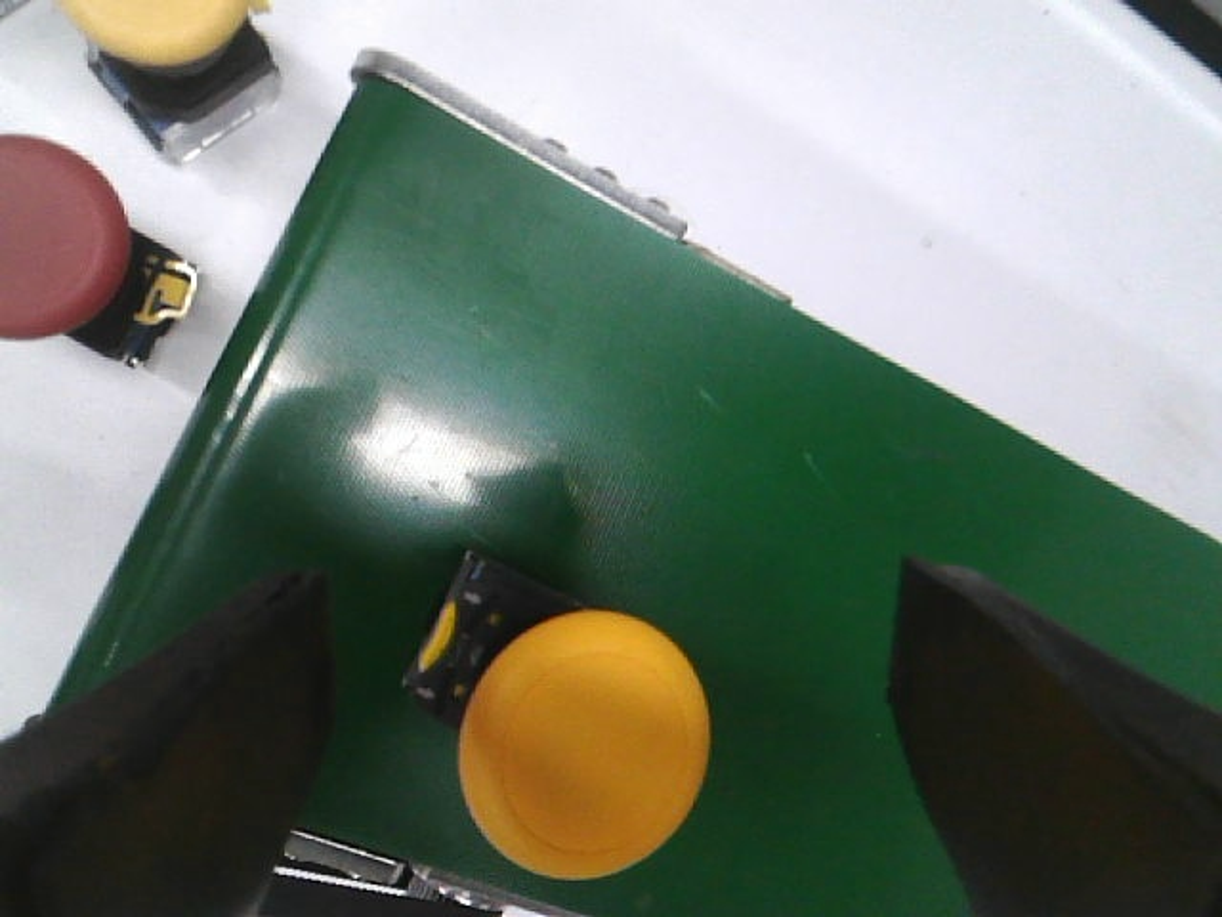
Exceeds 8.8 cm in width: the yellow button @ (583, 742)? No.
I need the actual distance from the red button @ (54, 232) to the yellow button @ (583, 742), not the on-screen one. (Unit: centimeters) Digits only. 13.4
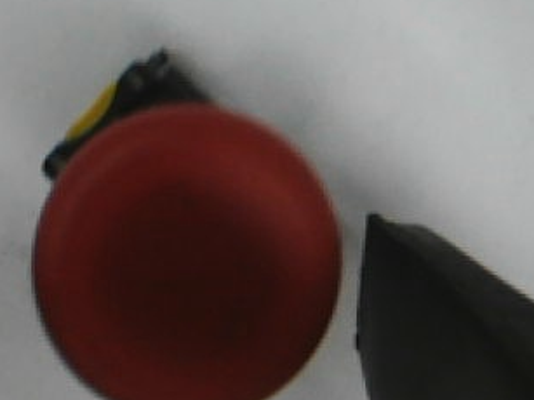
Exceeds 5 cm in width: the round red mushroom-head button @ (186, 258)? No.
